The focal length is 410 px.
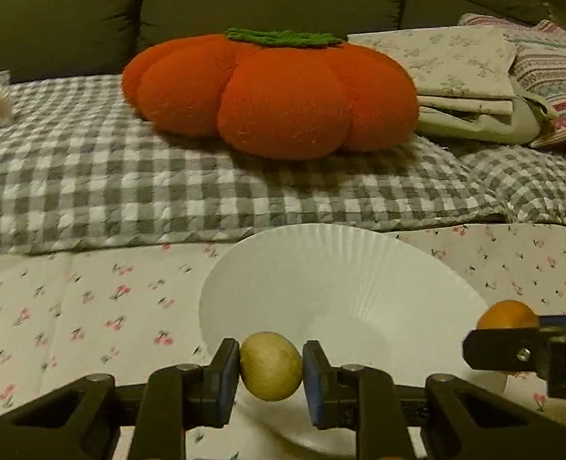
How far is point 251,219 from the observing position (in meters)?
0.378

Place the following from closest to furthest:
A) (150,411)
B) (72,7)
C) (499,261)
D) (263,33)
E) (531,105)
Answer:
(150,411) < (499,261) < (263,33) < (531,105) < (72,7)

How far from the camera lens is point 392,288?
1.044ft

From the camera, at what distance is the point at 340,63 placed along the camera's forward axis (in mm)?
412

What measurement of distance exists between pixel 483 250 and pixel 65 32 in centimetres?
84.4

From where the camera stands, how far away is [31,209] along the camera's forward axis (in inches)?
12.98

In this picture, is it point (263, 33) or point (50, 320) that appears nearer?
point (50, 320)

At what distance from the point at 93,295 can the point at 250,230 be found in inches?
5.98

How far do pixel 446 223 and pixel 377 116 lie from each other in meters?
0.137

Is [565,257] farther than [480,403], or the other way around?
[565,257]

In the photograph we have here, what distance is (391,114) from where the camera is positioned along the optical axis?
407mm

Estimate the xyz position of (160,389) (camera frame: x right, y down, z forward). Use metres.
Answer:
(-0.029, 0.038, 0.090)

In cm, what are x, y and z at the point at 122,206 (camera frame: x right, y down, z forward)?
(-14.5, -2.3, 35.2)

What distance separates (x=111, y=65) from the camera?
754mm

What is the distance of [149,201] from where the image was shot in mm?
361

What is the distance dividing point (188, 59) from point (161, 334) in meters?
0.271

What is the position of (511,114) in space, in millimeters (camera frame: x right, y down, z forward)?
(365, -189, 565)

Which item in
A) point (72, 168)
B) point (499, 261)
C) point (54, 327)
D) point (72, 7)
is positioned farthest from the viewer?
point (72, 7)

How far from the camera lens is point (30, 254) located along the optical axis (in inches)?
12.93

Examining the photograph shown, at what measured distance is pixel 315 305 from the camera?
305mm

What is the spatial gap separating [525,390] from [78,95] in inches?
28.46

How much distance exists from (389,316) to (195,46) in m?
0.335

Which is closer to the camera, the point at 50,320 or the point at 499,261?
the point at 50,320
